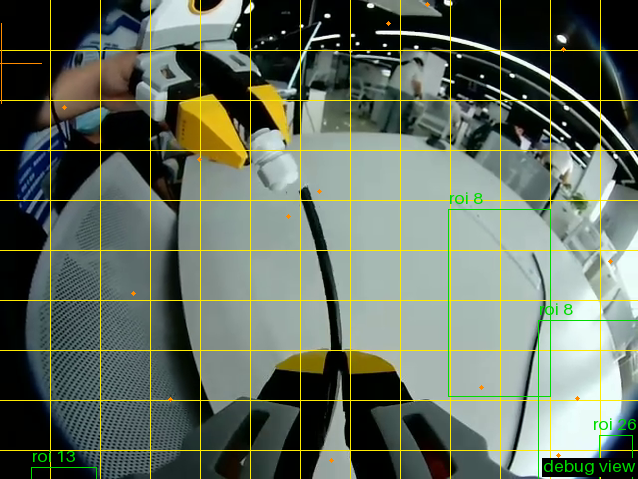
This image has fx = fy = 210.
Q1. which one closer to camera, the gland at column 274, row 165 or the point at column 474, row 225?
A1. The gland at column 274, row 165.

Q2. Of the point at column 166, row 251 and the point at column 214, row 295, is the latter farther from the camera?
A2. No.

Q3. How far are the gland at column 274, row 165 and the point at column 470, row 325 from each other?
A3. 0.293 meters.

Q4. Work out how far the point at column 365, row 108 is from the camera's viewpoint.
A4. 3.820 meters.

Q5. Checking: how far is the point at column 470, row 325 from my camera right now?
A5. 0.225 meters.

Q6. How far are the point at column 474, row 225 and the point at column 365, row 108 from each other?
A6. 4.580 meters.

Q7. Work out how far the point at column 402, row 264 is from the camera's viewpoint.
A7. 0.284 meters.

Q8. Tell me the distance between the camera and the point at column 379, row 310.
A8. 0.232 meters.

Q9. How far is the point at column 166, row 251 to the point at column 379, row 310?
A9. 0.309 meters.

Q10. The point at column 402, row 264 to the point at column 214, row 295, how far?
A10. 0.247 meters.

